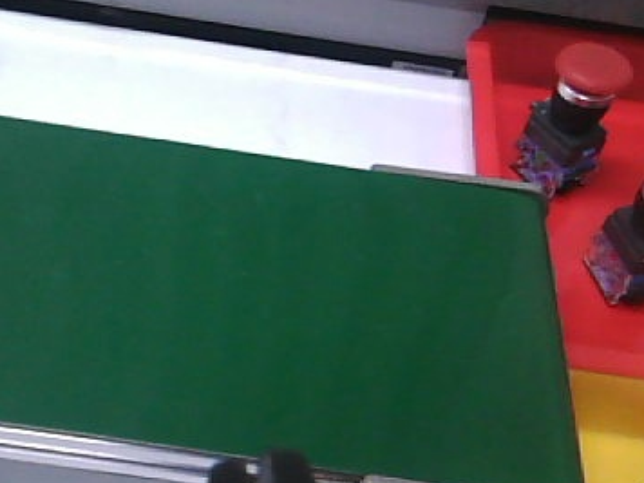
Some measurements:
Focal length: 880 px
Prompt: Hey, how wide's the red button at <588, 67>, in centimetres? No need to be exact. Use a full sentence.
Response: To grasp the red button at <588, 67>, the gripper must open about 4 cm.

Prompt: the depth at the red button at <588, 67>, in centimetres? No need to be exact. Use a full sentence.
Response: The scene depth at the red button at <588, 67> is 44 cm.

